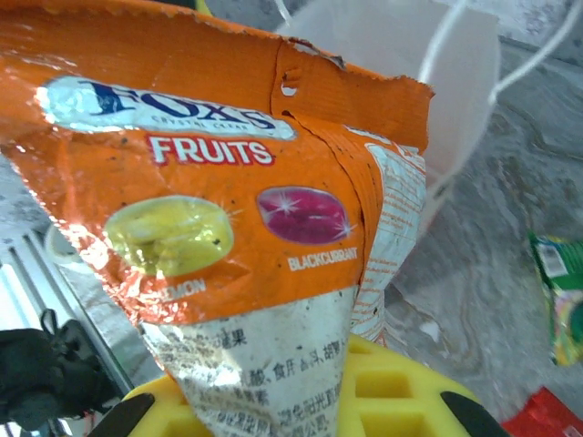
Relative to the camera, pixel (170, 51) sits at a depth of 6.6 cm.
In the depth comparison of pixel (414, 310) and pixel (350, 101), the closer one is pixel (350, 101).
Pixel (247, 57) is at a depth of 7.5 cm.
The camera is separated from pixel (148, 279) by 5.0 cm.
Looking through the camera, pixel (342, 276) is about 6.0 cm away.
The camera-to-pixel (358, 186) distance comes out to 7.0 cm.
